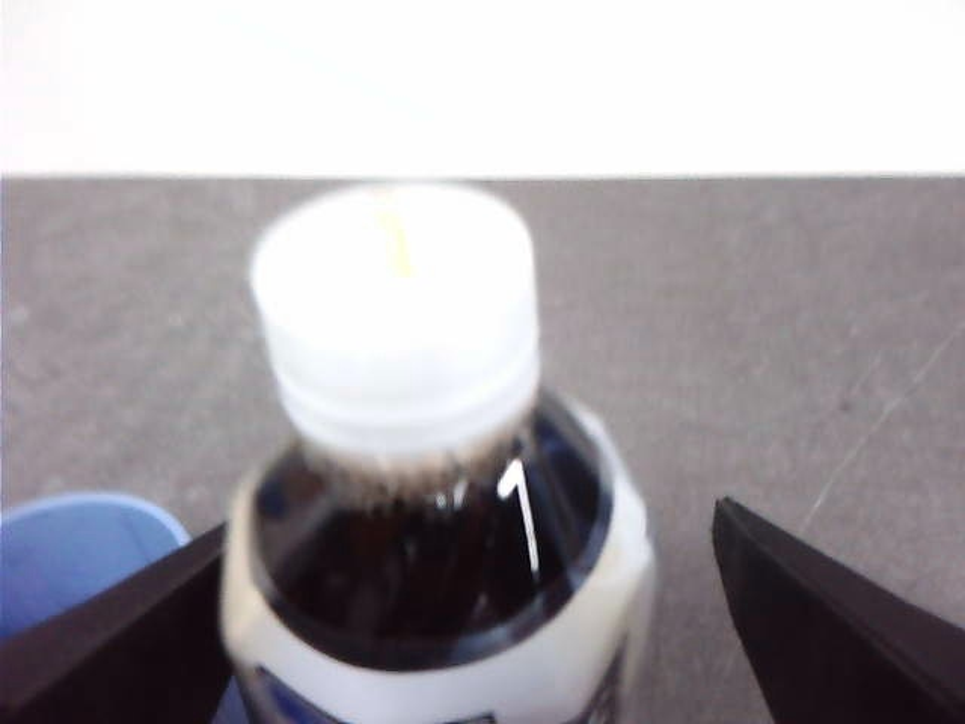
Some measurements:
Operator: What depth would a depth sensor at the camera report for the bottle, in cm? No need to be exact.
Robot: The bottle is at a depth of 8 centimeters.
